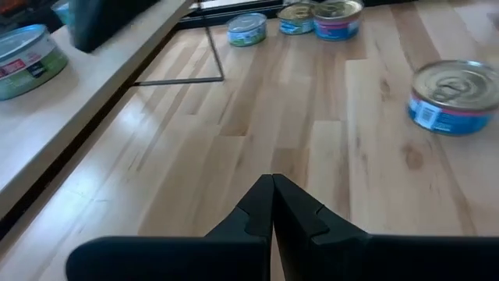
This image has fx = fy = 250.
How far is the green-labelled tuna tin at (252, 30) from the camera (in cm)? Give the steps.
Real size ≈ 7.8 cm
Opposite edges: (228, 30), (266, 30)
Size in the image = 266 - 228 = 38 px
Depth = focal length × real size / size in the image = 250 × 7.8 / 38 = 51.3 cm
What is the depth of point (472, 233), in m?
0.21
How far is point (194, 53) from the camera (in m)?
0.55
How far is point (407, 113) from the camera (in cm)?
31.0
